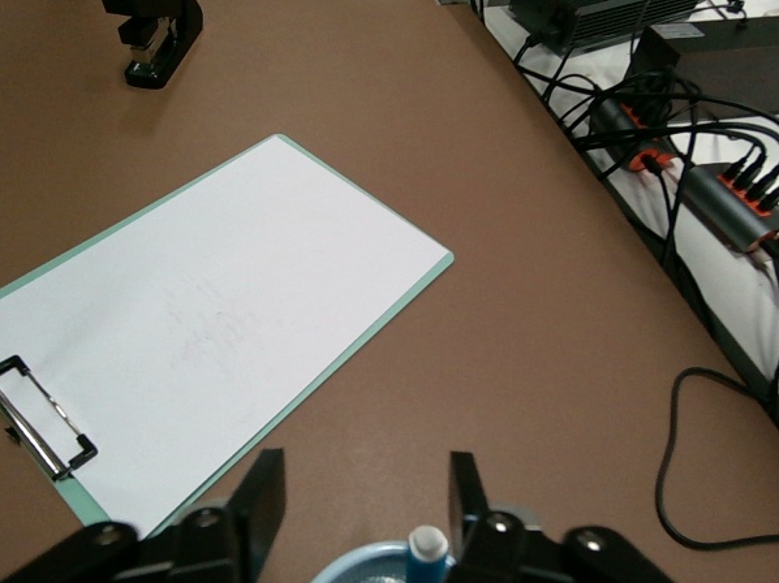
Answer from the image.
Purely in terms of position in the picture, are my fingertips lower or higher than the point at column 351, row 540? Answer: Higher.
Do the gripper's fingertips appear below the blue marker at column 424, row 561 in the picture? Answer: No.
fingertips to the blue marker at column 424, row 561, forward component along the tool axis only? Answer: 0.017 m.
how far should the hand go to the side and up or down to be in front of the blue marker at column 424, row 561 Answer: Right by 0.019 m and down by 0.041 m.
